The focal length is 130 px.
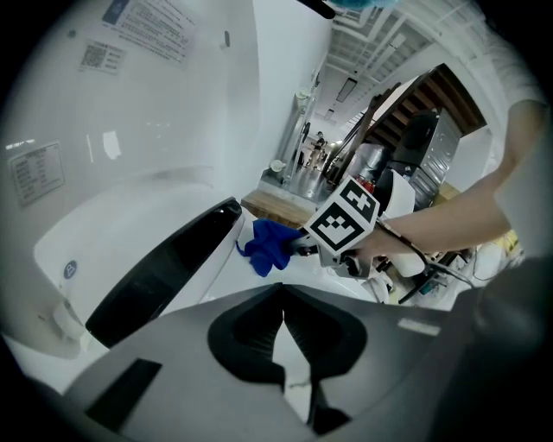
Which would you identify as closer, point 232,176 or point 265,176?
point 232,176

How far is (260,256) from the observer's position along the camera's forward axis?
238 mm

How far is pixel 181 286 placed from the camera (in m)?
0.114

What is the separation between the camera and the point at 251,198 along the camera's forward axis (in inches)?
42.52

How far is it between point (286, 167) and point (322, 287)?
125.4cm

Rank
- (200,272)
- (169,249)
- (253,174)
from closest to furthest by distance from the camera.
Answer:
(169,249) < (200,272) < (253,174)

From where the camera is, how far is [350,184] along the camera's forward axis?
165 millimetres

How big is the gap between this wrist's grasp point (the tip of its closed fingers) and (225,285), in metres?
0.123

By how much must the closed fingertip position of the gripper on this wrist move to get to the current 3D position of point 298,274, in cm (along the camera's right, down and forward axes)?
(4.0, 7.6, 18.1)

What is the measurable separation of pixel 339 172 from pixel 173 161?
3207 millimetres

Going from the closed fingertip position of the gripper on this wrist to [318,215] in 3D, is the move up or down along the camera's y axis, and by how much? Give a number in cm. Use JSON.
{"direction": "up", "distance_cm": 5.9}

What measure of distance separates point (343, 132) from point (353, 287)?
553.6 cm

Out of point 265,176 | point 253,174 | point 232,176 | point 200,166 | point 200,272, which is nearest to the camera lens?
point 200,272

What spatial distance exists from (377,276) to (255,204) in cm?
120.3

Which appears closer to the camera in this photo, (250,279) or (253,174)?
(250,279)

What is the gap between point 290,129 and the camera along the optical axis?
1476mm

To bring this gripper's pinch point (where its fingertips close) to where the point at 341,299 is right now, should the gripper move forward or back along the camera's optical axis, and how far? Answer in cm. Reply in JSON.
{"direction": "back", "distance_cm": 4.1}

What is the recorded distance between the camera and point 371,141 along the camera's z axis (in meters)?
2.201

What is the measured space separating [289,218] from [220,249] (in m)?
0.849

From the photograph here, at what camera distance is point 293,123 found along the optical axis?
1.415 m

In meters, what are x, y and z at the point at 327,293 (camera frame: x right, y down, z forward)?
(0.035, 0.053, 0.083)

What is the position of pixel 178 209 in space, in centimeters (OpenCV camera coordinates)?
(-14.7, -1.6, 16.5)

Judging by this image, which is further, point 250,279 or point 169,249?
point 250,279

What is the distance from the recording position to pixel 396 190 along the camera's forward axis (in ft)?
2.495

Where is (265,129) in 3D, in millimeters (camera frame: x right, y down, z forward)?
(-85, -636, 803)

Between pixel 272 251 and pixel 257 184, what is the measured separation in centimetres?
110.8

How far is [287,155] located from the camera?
1329 mm
